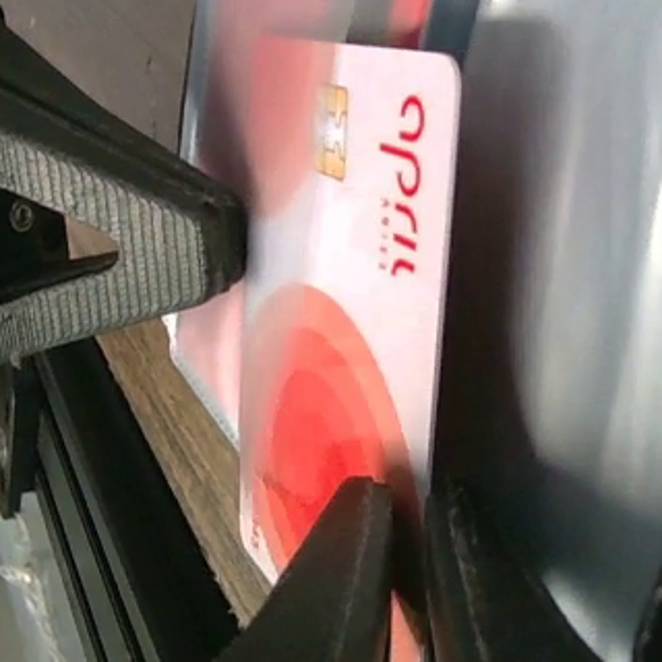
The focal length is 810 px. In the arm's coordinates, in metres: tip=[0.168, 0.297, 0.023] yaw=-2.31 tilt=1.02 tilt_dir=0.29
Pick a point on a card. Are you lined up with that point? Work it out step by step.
Card: pixel (352, 152)
Going straight down, the gripper lands at: (410, 525)
Error right in the image ≈ -0.003 m
Error up in the image ≈ 0.045 m
Image right, in the arm's axes = (cos(yaw), sin(yaw)) = (cos(-2.31), sin(-2.31)) = (-0.674, -0.739)
Image up, in the arm's axes = (-sin(yaw), cos(yaw)) = (0.739, -0.674)
Move = error right * image right + error up * image up = -0.003 * (-0.674, -0.739) + 0.045 * (0.739, -0.674) = (0.035, -0.028) m
New position = tip + move = (0.168, 0.297) + (0.035, -0.028) = (0.203, 0.269) m
Length of the move = sqrt(0.035^2 + (-0.028)^2) = 0.045 m
Lined up (within 0.02 m)? 0.045 >= 0.02, so no
